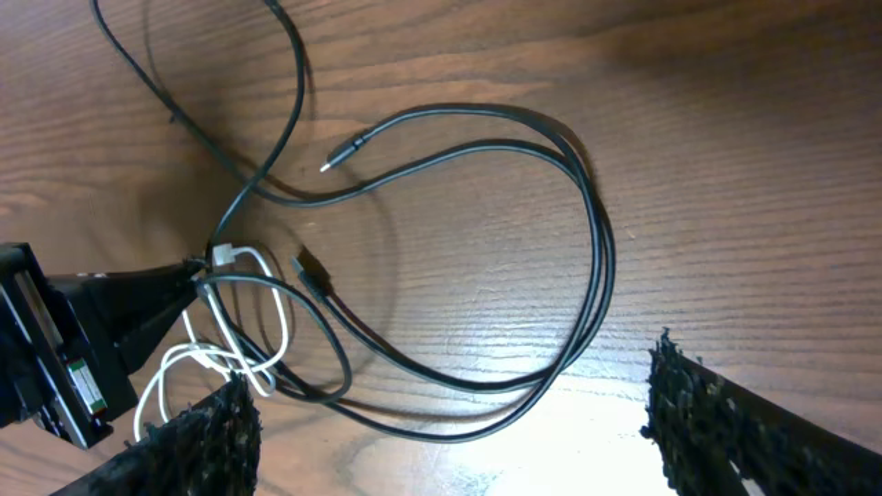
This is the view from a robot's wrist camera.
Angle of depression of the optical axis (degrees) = 67 degrees
